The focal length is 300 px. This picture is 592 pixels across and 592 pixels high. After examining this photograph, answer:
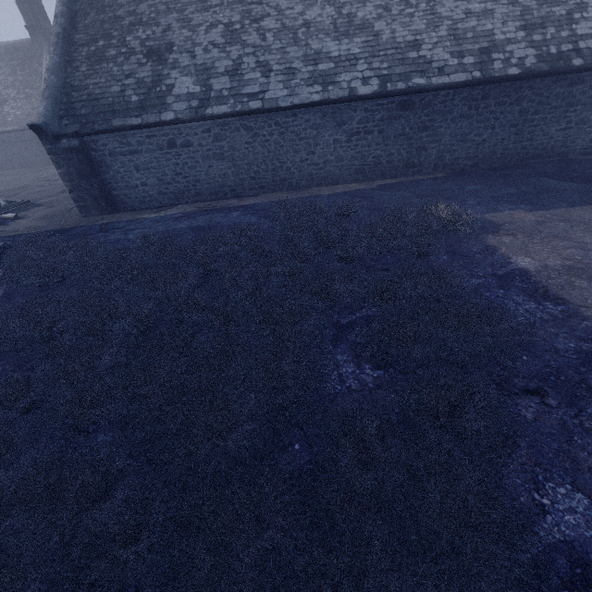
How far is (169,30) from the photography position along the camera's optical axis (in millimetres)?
10867

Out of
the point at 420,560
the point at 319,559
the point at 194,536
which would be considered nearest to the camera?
the point at 420,560

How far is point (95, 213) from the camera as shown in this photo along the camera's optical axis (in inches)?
461

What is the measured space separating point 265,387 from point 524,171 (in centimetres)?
1226

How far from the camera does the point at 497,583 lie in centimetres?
205

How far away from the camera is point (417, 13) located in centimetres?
1032

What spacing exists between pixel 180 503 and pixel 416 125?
40.7ft

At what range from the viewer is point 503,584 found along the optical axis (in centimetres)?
217

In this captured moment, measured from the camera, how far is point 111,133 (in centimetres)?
1052

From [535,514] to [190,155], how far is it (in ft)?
41.1

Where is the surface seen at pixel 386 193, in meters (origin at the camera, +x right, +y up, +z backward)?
(3.12, 3.53, -10.23)

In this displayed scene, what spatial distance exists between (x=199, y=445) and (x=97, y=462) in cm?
123

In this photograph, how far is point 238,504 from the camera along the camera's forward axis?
8.56ft

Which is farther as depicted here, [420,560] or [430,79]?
[430,79]

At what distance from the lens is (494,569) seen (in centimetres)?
223

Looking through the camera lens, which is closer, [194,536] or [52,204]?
[194,536]

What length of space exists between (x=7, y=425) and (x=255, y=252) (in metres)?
5.04

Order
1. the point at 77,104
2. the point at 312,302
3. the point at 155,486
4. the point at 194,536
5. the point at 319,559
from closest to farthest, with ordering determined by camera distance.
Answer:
the point at 319,559 < the point at 194,536 < the point at 155,486 < the point at 312,302 < the point at 77,104

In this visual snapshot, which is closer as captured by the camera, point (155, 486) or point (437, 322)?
point (155, 486)

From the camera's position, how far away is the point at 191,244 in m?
7.54

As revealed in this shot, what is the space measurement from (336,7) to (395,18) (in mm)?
2134

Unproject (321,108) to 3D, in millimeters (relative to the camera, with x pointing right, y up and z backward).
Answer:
(877, 6457, -10203)

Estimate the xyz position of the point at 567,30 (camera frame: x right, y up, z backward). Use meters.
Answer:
(9.01, 8.79, -9.82)
